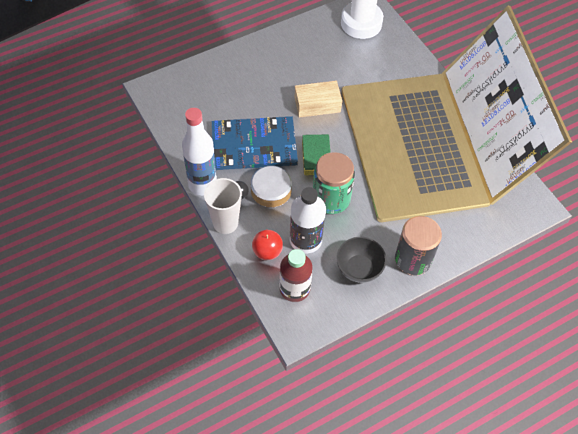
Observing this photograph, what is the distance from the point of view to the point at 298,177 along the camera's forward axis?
1658 millimetres

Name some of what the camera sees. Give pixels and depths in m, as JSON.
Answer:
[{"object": "book", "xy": [254, 142], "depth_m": 1.686}, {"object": "can", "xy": [417, 245], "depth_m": 1.453}]

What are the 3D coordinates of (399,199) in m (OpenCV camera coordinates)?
(0.229, -0.036, 1.621)

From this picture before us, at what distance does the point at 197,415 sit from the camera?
234.4 centimetres

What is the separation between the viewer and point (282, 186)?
1603 millimetres

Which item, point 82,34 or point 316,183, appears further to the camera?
point 82,34

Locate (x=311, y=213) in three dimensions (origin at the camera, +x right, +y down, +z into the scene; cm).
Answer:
(4.1, -0.6, 145.5)

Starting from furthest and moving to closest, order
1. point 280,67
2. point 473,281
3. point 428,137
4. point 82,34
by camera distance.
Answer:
point 82,34 → point 473,281 → point 280,67 → point 428,137

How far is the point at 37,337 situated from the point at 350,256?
51.84 inches

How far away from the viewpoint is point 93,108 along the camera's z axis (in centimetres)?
293.4

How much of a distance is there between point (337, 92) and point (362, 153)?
0.511 ft

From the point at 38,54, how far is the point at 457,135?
1.960 m

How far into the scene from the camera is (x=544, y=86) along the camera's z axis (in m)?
1.536

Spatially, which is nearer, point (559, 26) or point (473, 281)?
point (473, 281)

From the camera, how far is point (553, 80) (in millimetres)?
3053

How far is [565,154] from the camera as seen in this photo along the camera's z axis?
287.1 centimetres

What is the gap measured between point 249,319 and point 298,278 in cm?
110.7

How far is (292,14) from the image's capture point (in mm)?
3204
